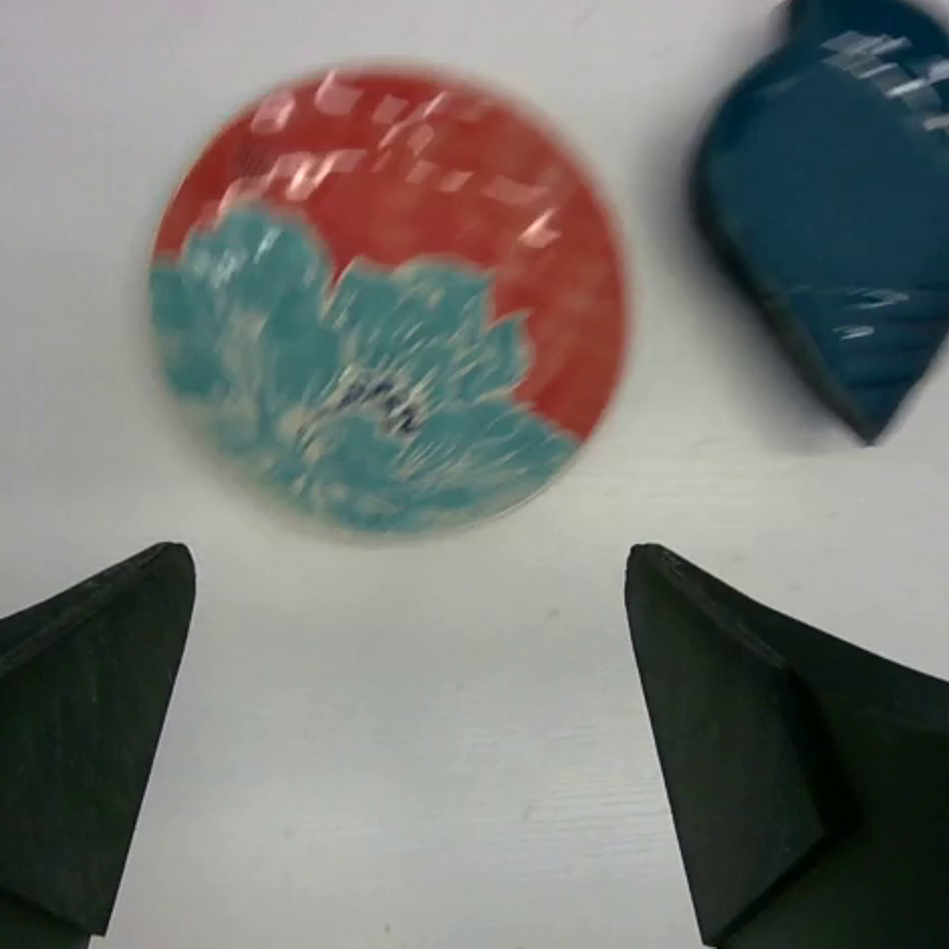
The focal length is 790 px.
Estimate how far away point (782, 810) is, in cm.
8.3
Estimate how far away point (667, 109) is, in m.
0.396
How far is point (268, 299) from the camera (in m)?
0.354
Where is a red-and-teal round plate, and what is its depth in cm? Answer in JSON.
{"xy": [387, 275], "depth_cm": 36.4}
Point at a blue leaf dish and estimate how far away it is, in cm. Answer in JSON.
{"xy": [859, 168], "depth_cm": 36.5}
